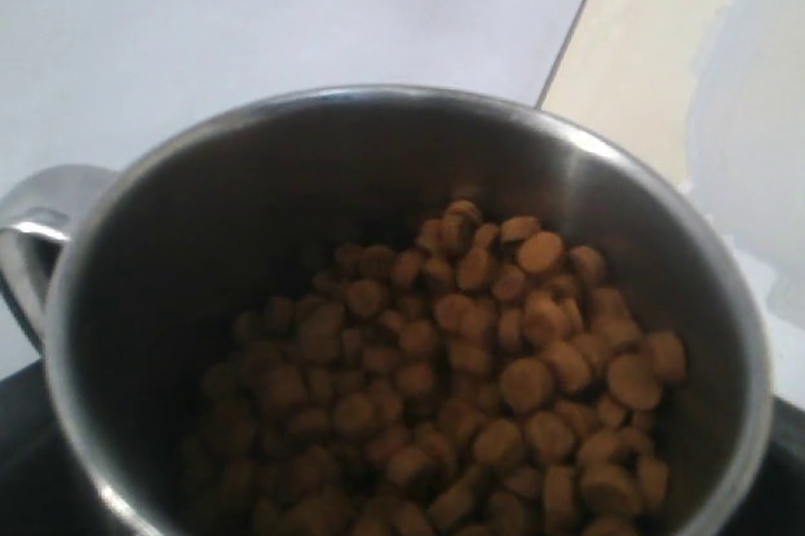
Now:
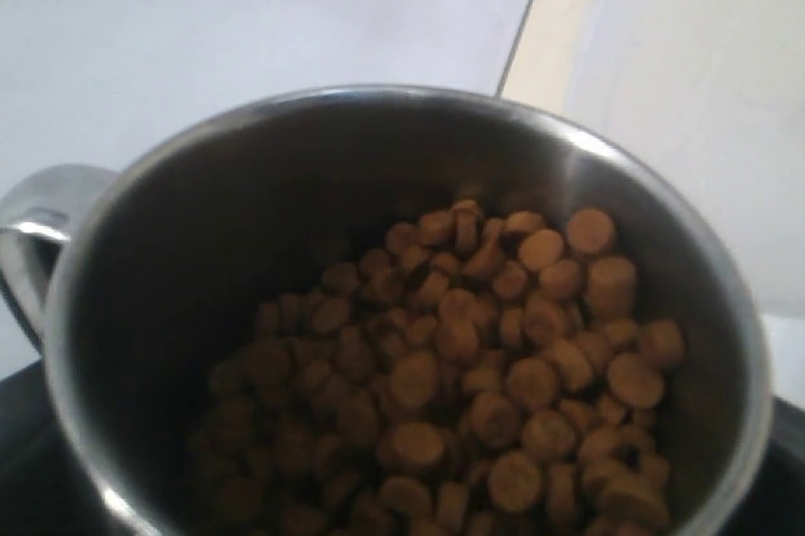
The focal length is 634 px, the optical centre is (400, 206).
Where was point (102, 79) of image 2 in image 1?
[165, 69]
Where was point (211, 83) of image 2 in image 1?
[268, 80]
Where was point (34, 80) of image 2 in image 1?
[100, 66]
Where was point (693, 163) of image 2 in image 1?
[743, 186]
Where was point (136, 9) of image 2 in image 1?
[204, 3]
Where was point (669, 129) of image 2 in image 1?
[720, 152]
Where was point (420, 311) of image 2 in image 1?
moved
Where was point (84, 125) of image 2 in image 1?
[143, 114]
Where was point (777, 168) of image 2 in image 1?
out of view
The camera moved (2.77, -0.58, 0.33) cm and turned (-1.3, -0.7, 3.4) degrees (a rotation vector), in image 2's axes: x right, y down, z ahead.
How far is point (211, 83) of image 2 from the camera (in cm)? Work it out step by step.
In image 1: (268, 80)
Lens distortion: small
With the camera's turn undone = (268, 80) rotated by (1.3, 0.7, -3.4) degrees = (268, 73)
Disparity in x = 268 - 211 = 57 px
Pixels from centre = 268 - 400 = -132 px
Depth = (focal length * move right - pixels from centre * move ahead) / disparity = (634 * 2.77 - (-132) * 0.33) / 57 = (1756.18 - (-43.56)) / 57 = 1799.74 / 57 = 31.6 cm
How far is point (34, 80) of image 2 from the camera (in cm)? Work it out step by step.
In image 1: (100, 66)
Lens distortion: small
With the camera's turn undone = (100, 66) rotated by (1.3, 0.7, -3.4) degrees = (100, 70)
Disparity in x = 100 - 34 = 66 px
Pixels from centre = 100 - 400 = -300 px
Depth = (focal length * move right - pixels from centre * move ahead) / disparity = (634 * 2.77 - (-300) * 0.33) / 66 = (1756.18 - (-99)) / 66 = 1855.18 / 66 = 28.1 cm
